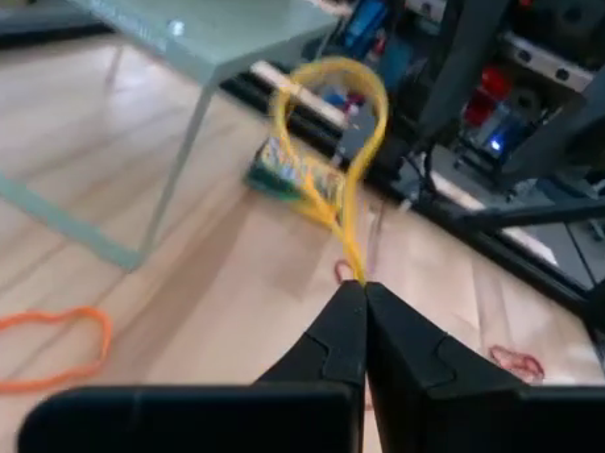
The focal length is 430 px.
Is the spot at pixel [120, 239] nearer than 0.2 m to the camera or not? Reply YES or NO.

NO.

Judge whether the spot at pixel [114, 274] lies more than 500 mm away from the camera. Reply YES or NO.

NO.

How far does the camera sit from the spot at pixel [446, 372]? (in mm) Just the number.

61

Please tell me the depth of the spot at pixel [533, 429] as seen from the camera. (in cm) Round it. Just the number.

3

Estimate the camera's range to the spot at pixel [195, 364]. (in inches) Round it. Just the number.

10

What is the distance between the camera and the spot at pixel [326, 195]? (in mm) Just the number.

437

